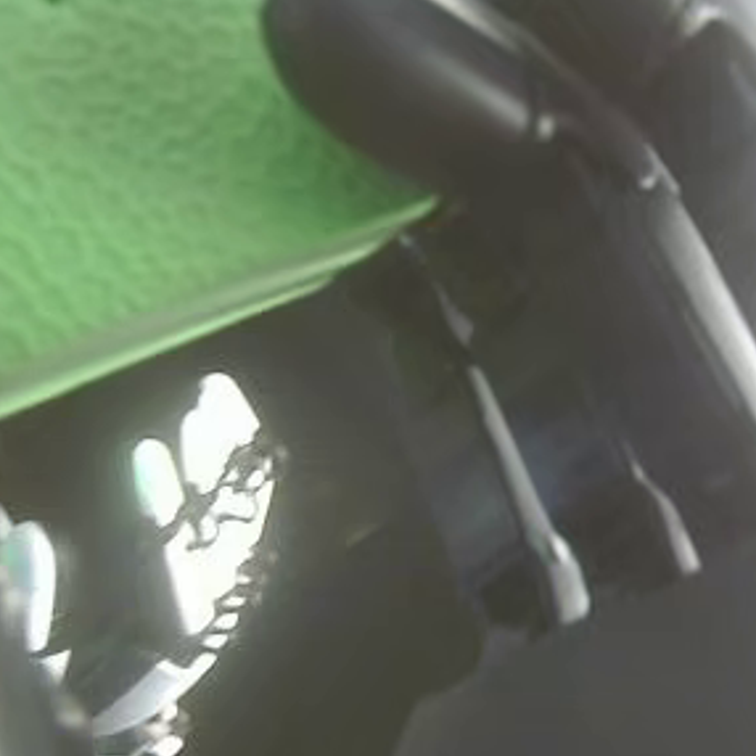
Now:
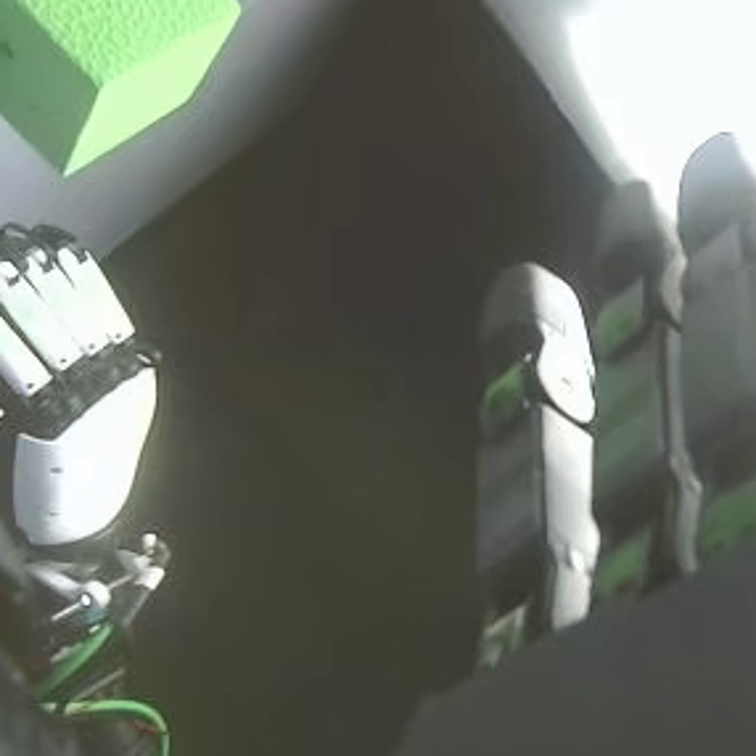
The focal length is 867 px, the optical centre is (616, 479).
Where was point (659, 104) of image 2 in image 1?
out of view
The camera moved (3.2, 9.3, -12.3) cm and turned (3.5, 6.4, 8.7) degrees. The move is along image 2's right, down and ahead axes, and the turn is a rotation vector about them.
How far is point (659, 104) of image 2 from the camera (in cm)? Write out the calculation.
Match in image 1: out of view, so can't triangulate
Depth ≈ 60.3 cm
